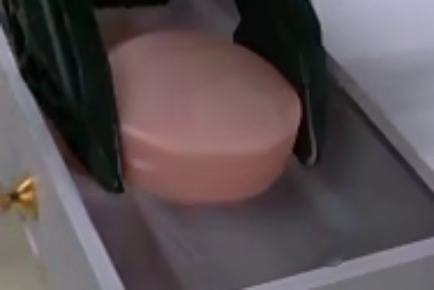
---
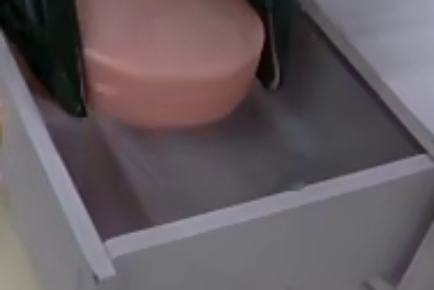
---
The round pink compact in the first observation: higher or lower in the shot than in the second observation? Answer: Lower
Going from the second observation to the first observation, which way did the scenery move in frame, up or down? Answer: Down
